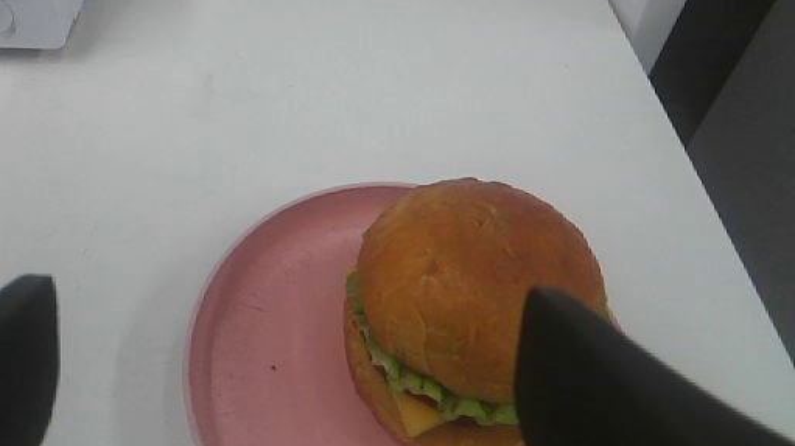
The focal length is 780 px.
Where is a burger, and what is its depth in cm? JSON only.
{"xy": [472, 316], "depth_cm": 29.9}
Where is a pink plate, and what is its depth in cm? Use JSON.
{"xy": [268, 397], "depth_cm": 36.5}
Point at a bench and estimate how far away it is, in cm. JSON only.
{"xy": [313, 39], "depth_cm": 55.0}
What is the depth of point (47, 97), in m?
0.50
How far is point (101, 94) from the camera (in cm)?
50.7
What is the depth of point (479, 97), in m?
0.52
